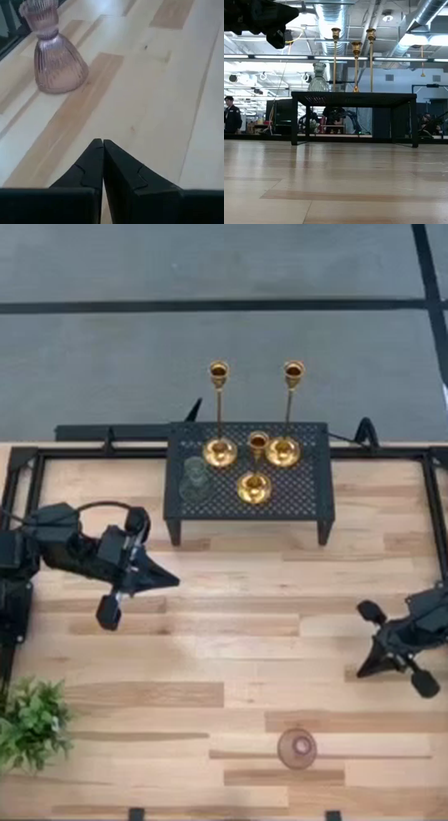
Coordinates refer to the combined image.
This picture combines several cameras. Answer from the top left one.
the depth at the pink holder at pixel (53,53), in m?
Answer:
roughly 0.221 m
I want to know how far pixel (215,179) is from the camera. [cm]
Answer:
roughly 16.5 cm
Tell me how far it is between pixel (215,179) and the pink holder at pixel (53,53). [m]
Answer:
roughly 0.192 m
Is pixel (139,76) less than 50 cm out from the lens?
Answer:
yes
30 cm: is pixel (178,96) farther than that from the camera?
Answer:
no
